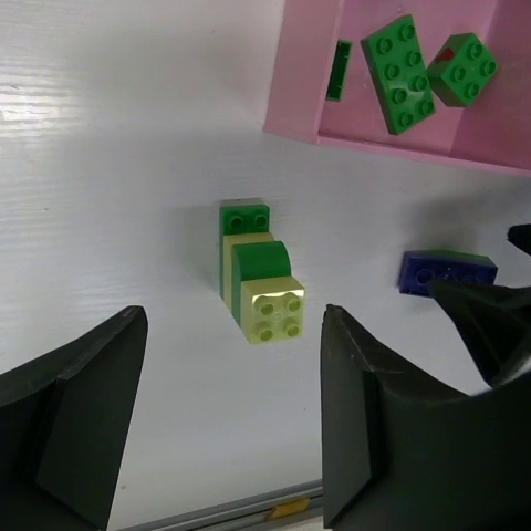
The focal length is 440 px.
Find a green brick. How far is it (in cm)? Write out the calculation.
Position in the image: (393, 50)
Edges: (385, 26), (416, 123)
Span in the image = √((416 − 385)² + (123 − 26)²) = 102 px
Actual span ≈ 6.2 cm
Distance = focal length × actual span / span in the image = 440 × 6.2 / 102 = 26.7 cm
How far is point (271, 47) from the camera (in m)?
0.253
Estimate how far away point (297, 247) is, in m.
0.305
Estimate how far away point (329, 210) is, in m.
0.302
